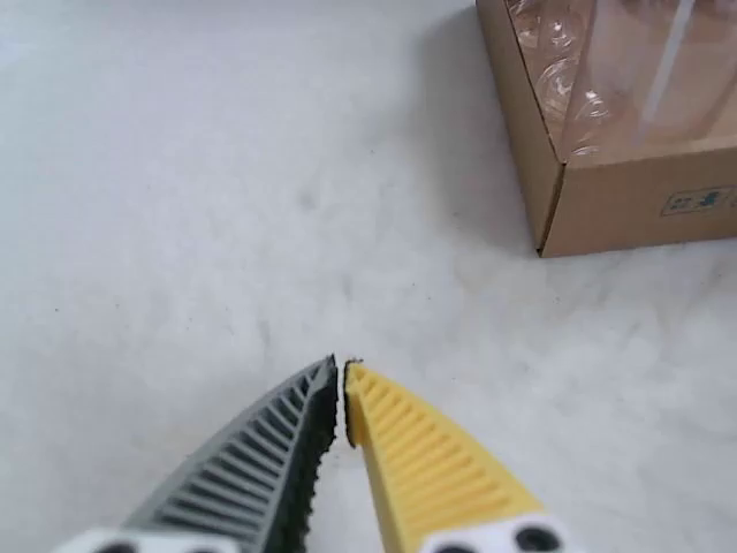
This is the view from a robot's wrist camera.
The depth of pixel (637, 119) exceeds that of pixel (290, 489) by 13cm.
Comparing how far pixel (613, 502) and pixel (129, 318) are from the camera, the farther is pixel (129, 318).
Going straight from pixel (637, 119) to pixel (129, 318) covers 23cm.
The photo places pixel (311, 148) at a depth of 24cm.
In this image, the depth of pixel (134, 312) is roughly 21cm.
